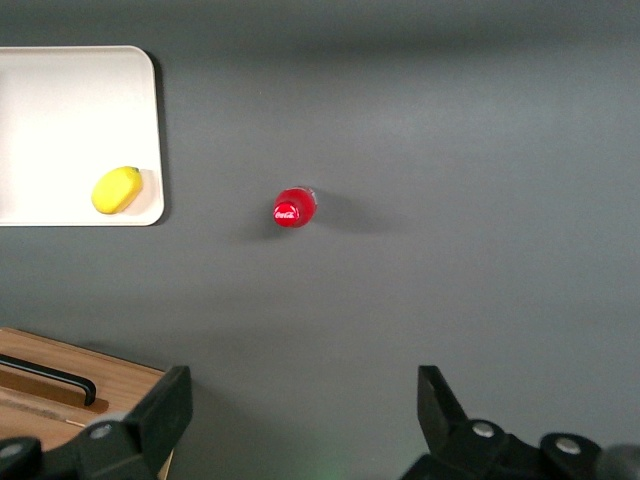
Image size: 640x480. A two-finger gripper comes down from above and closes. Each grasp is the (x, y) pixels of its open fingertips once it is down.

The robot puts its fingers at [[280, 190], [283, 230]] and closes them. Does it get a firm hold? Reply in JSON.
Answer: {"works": true}

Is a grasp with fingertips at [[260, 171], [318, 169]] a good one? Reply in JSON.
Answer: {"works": false, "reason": "misses"}

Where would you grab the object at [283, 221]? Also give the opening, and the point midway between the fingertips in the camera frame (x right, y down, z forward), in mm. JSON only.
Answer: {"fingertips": [[295, 240], [298, 180]], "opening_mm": 70, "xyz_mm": [-32, -34, 446]}

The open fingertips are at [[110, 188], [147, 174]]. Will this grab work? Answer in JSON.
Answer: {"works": false, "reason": "finger_hits_object"}

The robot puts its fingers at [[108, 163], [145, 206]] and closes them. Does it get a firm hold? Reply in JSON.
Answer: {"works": true}

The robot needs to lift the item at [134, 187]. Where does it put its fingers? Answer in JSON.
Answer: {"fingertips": [[109, 168], [141, 205]]}

